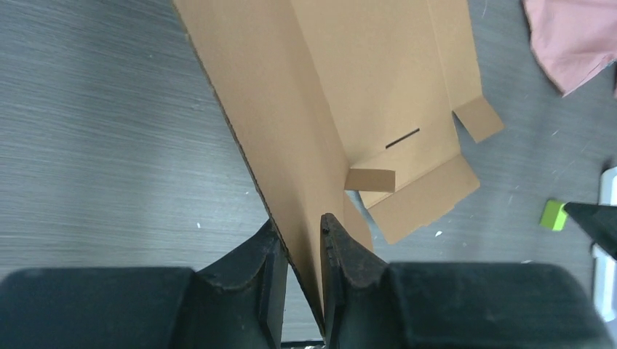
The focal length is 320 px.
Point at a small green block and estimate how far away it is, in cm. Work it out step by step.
Position in the image: (554, 214)
Endpoints: (550, 228), (559, 202)
Span in the image = √((559 − 550)² + (228 − 202)²) = 28 px
Real span ≈ 5.1 cm
Distance = focal length × real span ÷ span in the image = 320 × 5.1 ÷ 28 = 58.3 cm
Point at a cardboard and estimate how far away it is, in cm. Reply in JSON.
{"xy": [343, 76], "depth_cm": 36.0}
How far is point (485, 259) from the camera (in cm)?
55.8
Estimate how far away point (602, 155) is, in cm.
59.2
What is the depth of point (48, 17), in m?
0.287
